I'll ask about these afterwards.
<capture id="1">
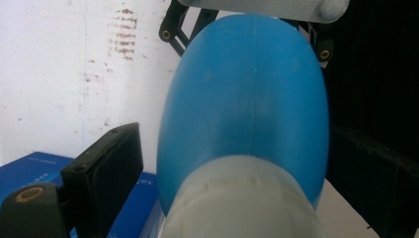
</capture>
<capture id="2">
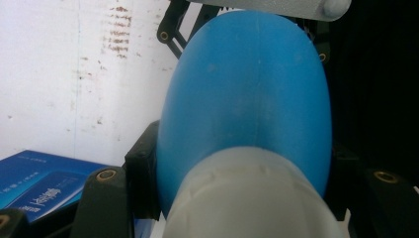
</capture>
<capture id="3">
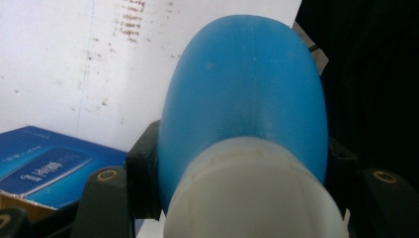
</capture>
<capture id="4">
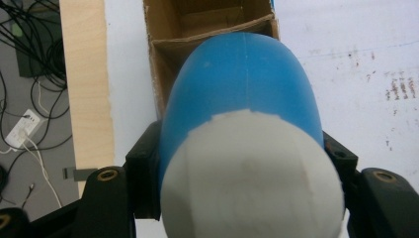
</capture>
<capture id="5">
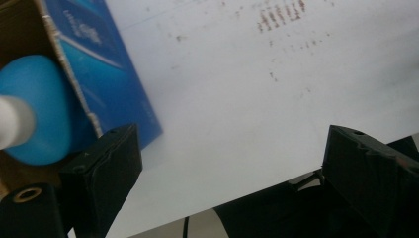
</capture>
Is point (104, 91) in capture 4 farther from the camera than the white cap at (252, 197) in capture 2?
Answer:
Yes.
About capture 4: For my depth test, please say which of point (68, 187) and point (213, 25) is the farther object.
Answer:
Point (68, 187).
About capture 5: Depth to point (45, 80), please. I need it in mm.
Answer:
About 156 mm.
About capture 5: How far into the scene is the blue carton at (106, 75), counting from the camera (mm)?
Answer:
About 208 mm.
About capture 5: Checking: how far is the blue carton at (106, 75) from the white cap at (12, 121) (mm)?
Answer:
About 94 mm.
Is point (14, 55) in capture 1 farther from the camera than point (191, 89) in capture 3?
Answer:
Yes.
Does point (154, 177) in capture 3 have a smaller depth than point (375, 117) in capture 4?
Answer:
Yes.
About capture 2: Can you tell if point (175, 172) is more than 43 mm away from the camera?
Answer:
Yes.
